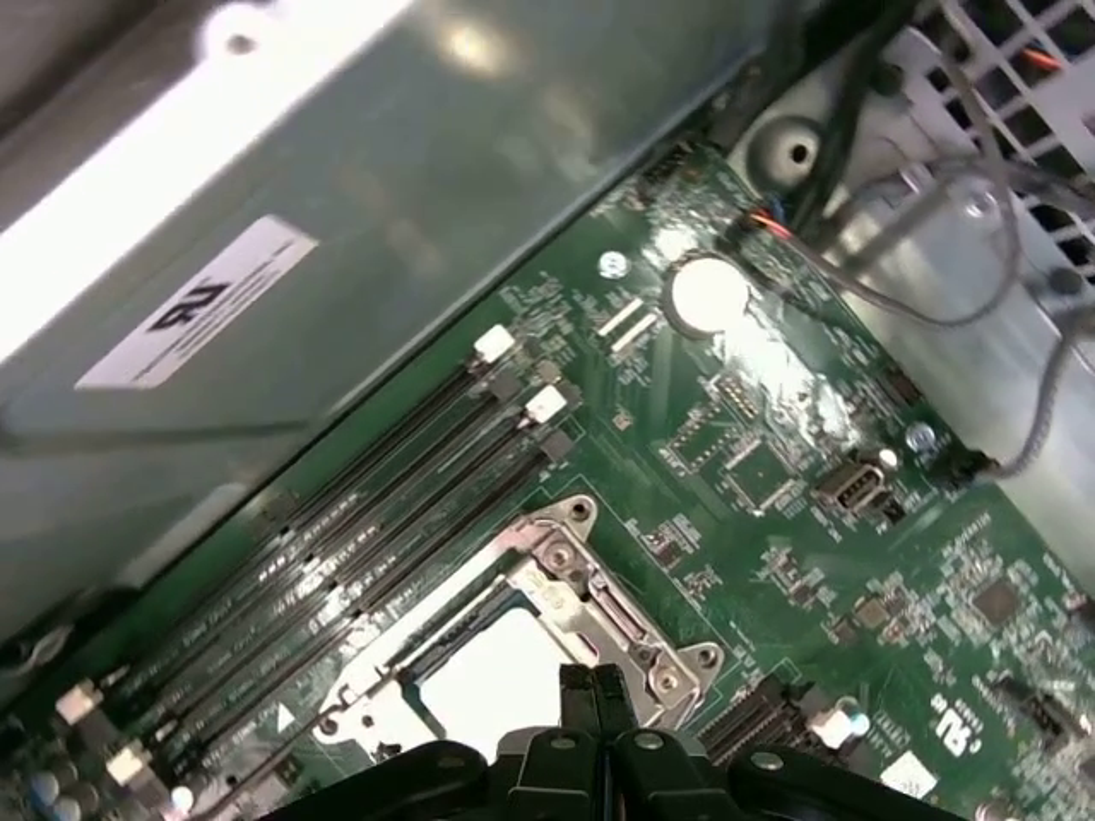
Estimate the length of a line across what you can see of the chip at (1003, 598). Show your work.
Real span ≈ 1.2 cm
Opposite edges: (984, 615), (1015, 588)
Apparent span = sqrt((1015 - 984)^2 + (615 - 588)^2) = 41 px
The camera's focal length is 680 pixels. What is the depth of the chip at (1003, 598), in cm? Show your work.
Depth = focal length * real span / apparent span = 680 * 1.2 / 41 = 19.9 cm
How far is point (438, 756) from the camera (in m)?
0.101
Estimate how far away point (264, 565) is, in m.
0.189
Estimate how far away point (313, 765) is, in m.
0.192
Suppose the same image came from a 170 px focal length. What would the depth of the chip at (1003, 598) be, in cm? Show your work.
Depth = focal length * real span / apparent span = 170 * 1.2 / 41 = 5.0 cm
